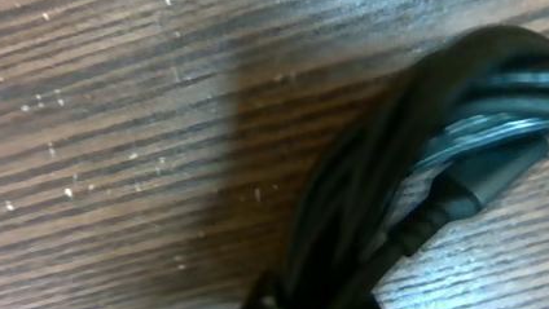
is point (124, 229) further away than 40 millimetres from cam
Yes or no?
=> Yes.
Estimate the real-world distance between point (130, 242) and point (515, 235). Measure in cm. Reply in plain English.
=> The real-world distance between point (130, 242) and point (515, 235) is approximately 8.8 centimetres.
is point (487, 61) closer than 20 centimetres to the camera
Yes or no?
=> Yes.
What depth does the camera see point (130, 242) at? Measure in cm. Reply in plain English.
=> The camera is separated from point (130, 242) by 9.9 centimetres.
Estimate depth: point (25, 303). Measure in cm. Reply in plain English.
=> The distance from the camera to point (25, 303) is 10.5 centimetres.
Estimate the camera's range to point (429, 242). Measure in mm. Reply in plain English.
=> From the lens, point (429, 242) is about 93 millimetres away.
